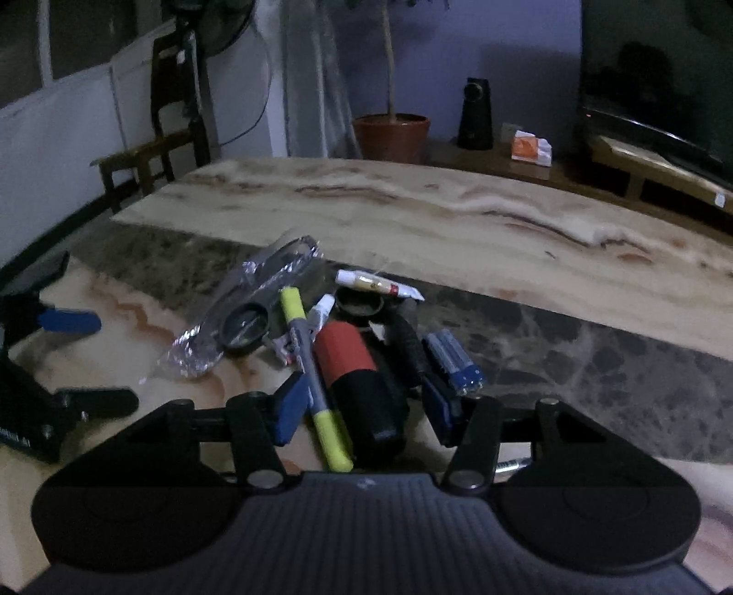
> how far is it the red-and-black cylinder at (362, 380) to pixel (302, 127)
116.0 centimetres
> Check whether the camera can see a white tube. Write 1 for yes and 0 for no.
1
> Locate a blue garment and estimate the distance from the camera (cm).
Can't see any blue garment
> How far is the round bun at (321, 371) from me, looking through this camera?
No round bun visible
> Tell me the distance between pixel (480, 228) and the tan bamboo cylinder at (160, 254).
Not in this picture
